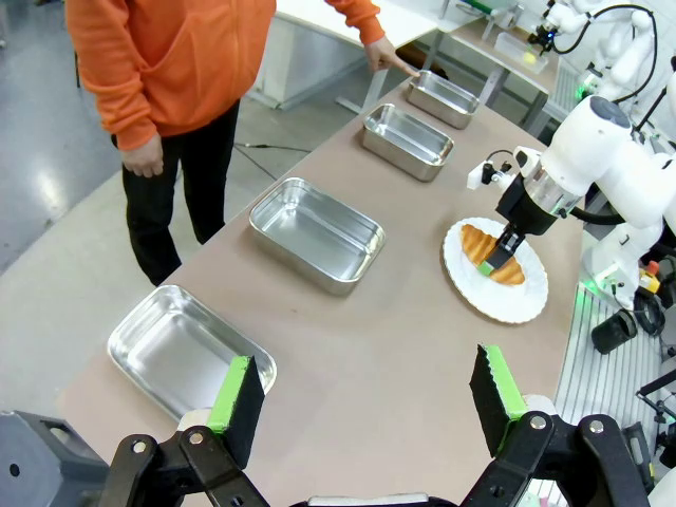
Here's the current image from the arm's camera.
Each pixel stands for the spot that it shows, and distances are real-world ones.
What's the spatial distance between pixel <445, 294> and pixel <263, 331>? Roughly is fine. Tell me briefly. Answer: Just about 293 mm.
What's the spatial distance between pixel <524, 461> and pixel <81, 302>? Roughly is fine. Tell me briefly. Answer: Just about 1636 mm.
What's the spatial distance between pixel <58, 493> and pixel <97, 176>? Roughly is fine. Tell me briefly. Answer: Just about 1556 mm.
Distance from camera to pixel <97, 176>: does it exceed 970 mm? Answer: Yes
